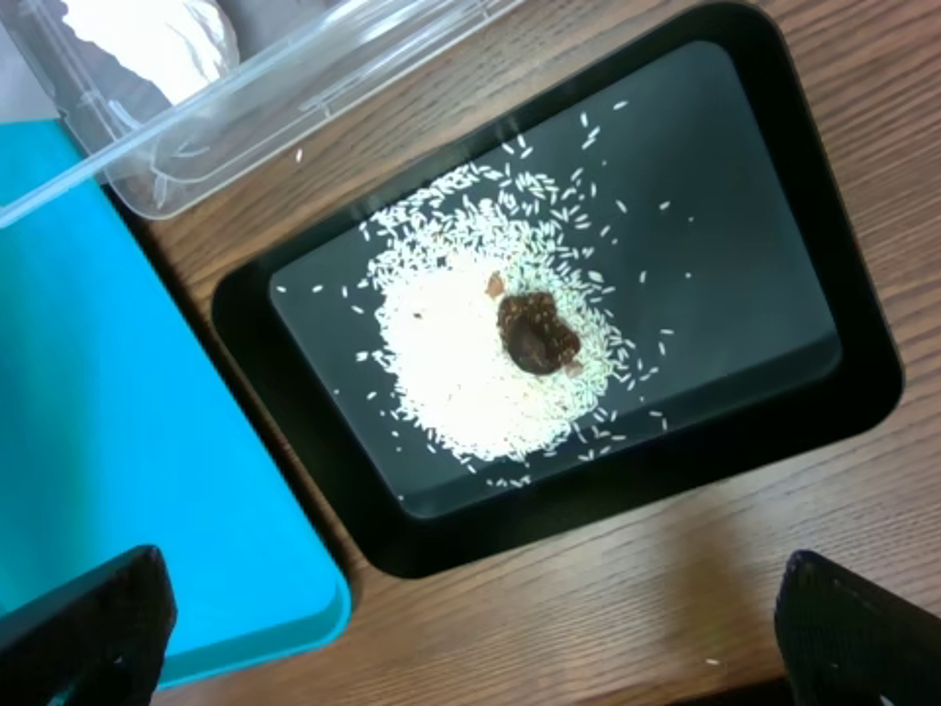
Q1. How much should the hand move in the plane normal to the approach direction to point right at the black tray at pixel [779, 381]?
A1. It's 14.8 centimeters right and 7.0 centimeters down.

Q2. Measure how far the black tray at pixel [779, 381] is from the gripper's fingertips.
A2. My estimate: 26.1 centimeters.

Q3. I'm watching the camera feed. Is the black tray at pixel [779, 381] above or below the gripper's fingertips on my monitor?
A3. In the image, the black tray at pixel [779, 381] is above the gripper's fingertips.

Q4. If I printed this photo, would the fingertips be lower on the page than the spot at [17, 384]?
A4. Yes.

